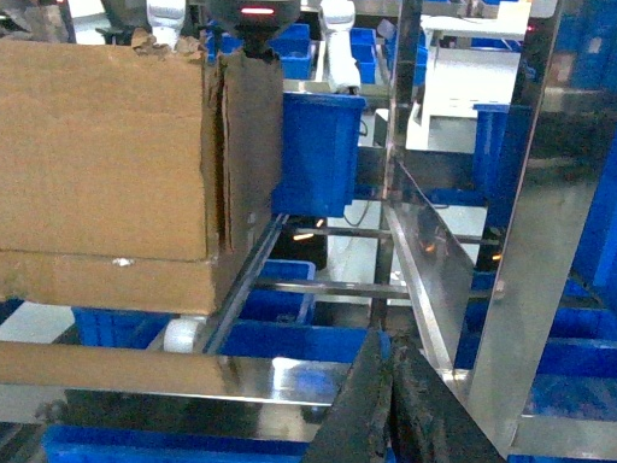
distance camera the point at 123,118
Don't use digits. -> thirty-three centimetres
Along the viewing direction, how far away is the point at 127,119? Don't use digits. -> thirty-three centimetres
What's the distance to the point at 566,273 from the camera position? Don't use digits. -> twenty-four centimetres
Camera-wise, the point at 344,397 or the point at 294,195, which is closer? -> the point at 344,397
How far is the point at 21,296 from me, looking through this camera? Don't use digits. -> thirty-eight centimetres
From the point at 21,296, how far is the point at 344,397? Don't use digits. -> thirty-eight centimetres
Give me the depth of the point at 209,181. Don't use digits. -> thirty-five centimetres
